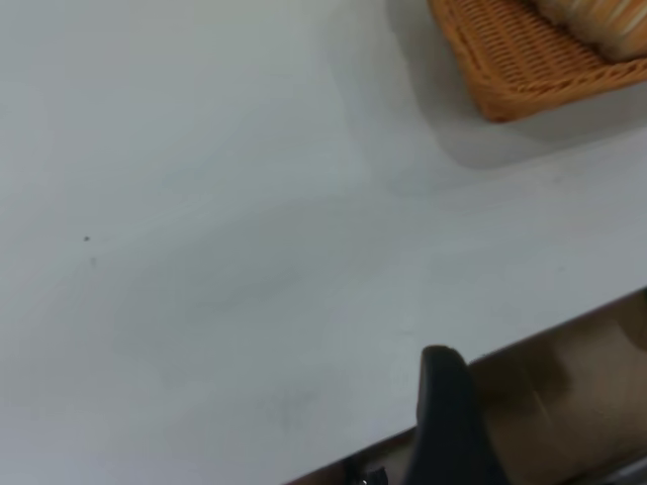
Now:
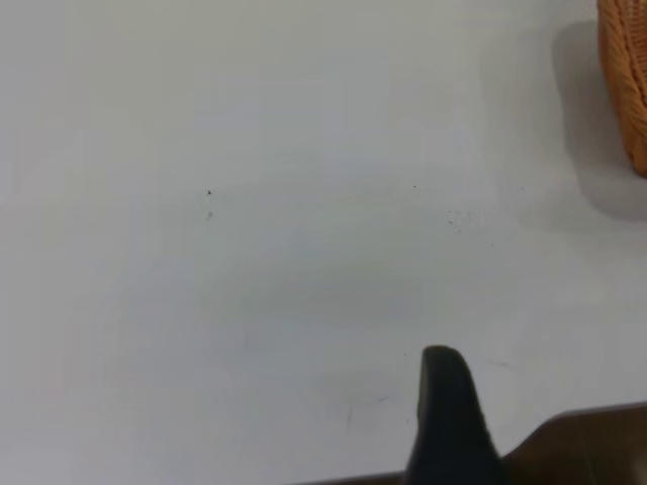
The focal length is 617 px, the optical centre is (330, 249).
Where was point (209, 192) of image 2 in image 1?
[89, 238]
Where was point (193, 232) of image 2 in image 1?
[83, 282]
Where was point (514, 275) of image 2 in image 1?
[402, 246]
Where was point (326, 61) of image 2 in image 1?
[170, 67]
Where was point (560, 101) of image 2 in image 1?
[406, 64]
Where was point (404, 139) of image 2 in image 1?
[270, 135]
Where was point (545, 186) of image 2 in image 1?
[410, 152]
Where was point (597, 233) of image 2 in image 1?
[465, 187]
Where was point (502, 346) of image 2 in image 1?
[407, 315]
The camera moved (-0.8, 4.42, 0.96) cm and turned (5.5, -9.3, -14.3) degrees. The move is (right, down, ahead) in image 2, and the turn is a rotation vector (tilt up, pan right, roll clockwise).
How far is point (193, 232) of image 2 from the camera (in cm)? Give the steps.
Match in image 1: (83, 282)
Lens distortion: small
Without the rotation = (83, 282) rotated by (-5.5, 9.3, 14.3) degrees = (184, 291)
Shift in y = 291 - 232 = 59 px
Pixels from centre = 291 - 249 = 42 px
Depth = (focal length * move down - pixels from centre * move ahead) / shift = (617 * 4.42 - 42 * 0.96) / 59 = (2727.14 - 40.32) / 59 = 2686.82 / 59 = 45.5 cm
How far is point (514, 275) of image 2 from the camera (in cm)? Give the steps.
Match in image 1: (402, 246)
Lens distortion: small
Without the rotation = (402, 246) rotated by (-5.5, 9.3, 14.3) degrees = (497, 337)
Shift in y = 337 - 275 = 62 px
Pixels from centre = 337 - 249 = 88 px
Depth = (focal length * move down - pixels from centre * move ahead) / shift = (617 * 4.42 - 88 * 0.96) / 62 = (2727.14 - 84.48) / 62 = 2642.66 / 62 = 42.6 cm
